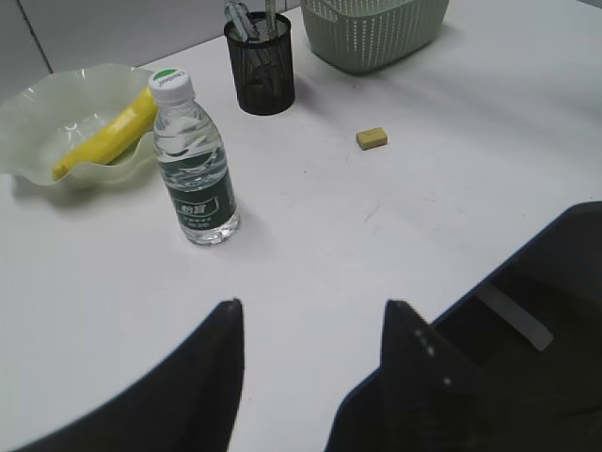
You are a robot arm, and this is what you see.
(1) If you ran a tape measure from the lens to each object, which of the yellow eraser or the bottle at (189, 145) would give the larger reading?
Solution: The yellow eraser.
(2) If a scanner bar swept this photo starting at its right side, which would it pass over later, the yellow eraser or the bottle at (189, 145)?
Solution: The bottle.
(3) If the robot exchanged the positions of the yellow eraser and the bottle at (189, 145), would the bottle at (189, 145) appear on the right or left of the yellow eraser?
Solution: Right.
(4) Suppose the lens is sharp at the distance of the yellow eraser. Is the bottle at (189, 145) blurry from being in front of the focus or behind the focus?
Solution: In front of the focus.
